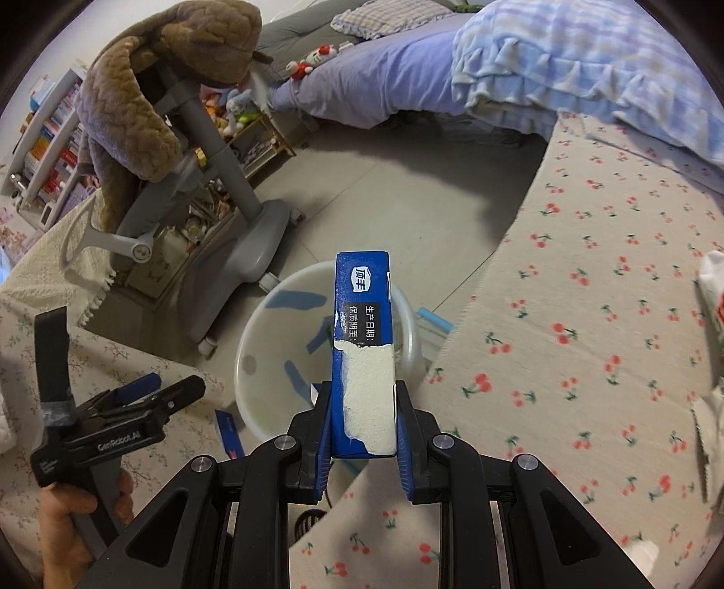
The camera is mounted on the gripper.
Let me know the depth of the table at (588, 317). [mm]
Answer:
Approx. 137 millimetres.
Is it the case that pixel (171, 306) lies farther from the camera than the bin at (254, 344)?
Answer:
Yes.
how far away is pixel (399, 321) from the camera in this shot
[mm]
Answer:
Approx. 220 millimetres.
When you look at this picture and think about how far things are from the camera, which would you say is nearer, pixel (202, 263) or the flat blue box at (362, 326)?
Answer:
The flat blue box at (362, 326).
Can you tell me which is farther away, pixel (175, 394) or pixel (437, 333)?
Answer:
Pixel (437, 333).
